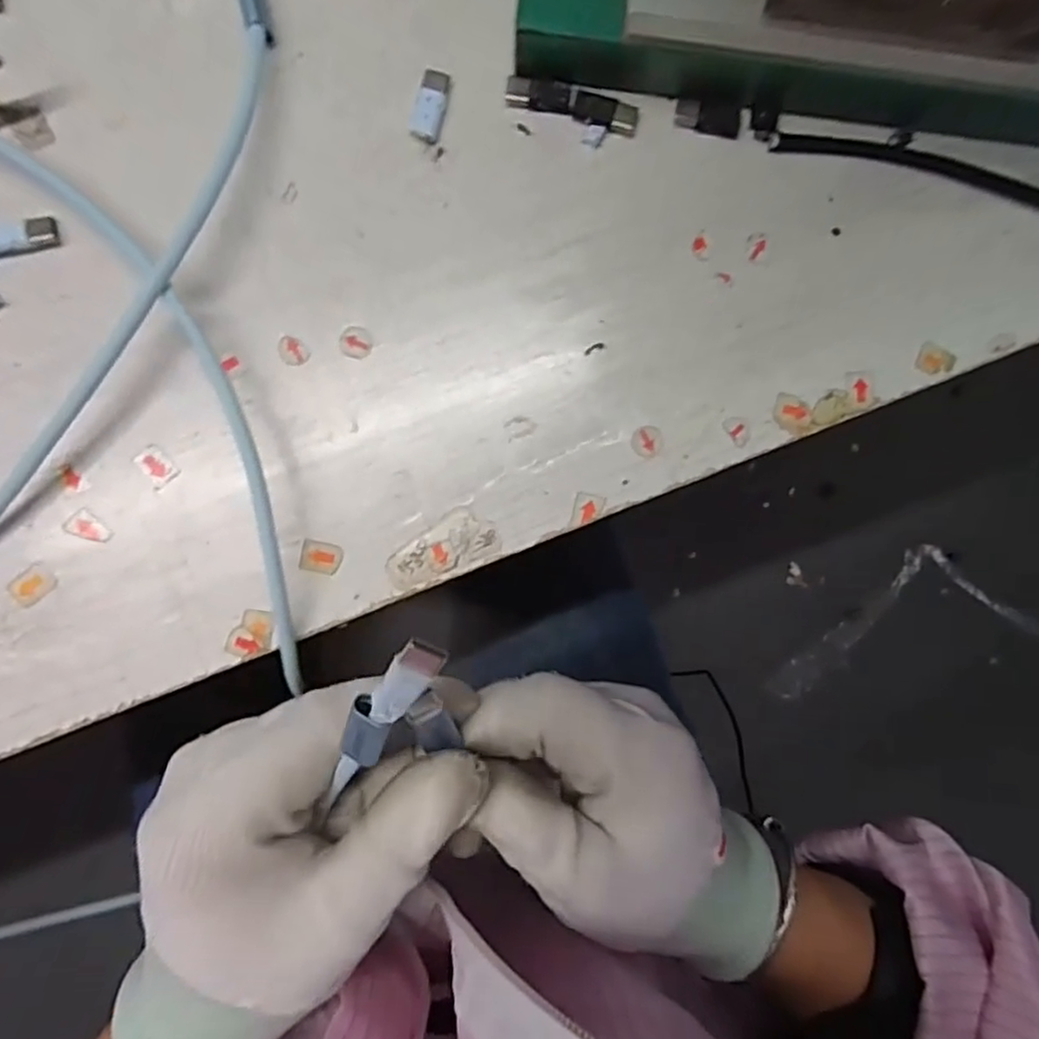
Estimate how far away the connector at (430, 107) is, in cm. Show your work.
Edge pixels: (440, 71), (421, 142)
Physical span ≈ 2.2 cm
Span in the image = √((440 - 421)² + (142 - 71)²) = 73 px
Focal length ≈ 660 px
Depth = focal length · physical span / span in the image = 660 · 2.2 / 73 = 19.9 cm
